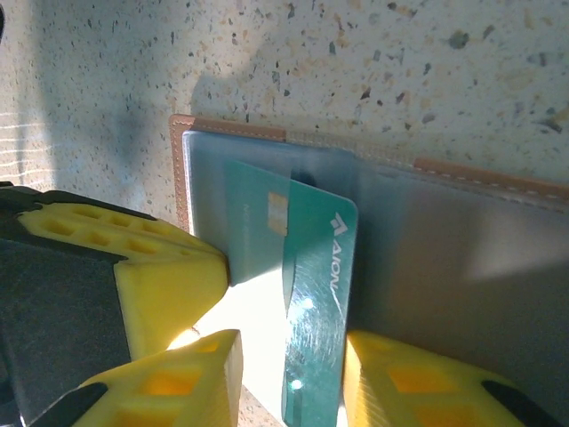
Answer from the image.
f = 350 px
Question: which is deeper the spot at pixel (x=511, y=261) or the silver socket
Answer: This photo doesn't show any silver socket.

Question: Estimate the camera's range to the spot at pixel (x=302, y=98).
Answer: ~100 mm

